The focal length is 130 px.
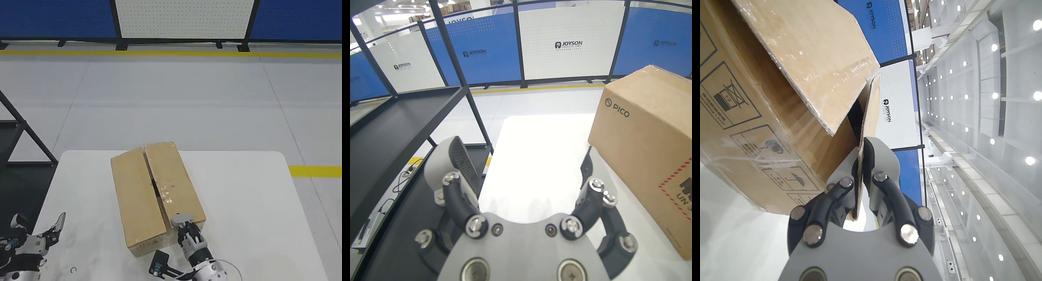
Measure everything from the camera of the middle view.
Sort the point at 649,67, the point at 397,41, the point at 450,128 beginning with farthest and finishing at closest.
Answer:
the point at 397,41 > the point at 450,128 > the point at 649,67

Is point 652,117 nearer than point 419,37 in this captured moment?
Yes

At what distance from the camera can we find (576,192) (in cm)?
27.4

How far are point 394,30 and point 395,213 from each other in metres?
2.88

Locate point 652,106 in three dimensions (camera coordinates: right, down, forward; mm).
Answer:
(206, -55, 191)

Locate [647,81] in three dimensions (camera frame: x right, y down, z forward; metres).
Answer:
(0.251, -0.122, 0.242)

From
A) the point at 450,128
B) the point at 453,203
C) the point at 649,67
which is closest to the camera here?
the point at 453,203

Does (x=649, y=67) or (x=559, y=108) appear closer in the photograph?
(x=649, y=67)

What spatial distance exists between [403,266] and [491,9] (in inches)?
101.71

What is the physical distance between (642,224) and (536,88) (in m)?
2.29

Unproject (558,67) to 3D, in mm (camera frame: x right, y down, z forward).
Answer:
(560, -1220, 2082)

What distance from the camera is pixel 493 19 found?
1.72 meters

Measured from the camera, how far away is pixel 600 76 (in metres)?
2.11

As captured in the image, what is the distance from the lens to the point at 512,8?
5.338ft

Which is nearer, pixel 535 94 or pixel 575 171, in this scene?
pixel 575 171

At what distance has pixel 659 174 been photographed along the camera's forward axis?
191 millimetres

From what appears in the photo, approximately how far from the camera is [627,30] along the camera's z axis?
1.61m

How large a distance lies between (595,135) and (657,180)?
16.2 cm

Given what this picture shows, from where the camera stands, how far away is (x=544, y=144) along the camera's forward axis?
0.38 metres

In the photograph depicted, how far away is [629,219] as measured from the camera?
0.22 metres

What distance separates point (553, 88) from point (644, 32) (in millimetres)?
1506

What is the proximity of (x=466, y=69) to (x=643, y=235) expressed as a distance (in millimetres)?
2778

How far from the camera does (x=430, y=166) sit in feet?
0.28
